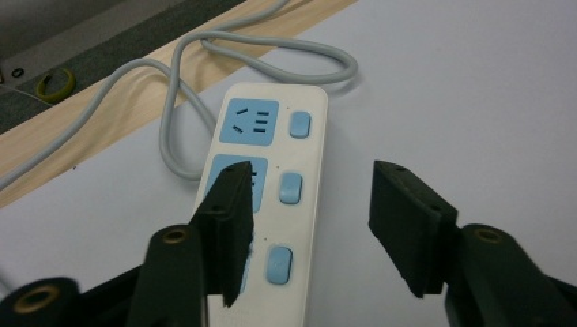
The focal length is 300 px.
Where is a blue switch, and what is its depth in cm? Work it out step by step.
Pixel: (290, 185)
Edge pixels: (290, 173), (290, 203)
Apparent size = 203 - 173 = 30 px
Physical size ≈ 1.8 cm
Depth = focal length * physical size / apparent size = 300 * 1.8 / 30 = 18.0 cm
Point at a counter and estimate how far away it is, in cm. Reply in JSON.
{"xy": [478, 89], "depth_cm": 22.1}
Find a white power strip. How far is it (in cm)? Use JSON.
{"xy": [264, 205], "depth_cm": 16.6}
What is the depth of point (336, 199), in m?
0.194
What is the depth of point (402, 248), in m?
0.082
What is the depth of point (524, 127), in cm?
20.4
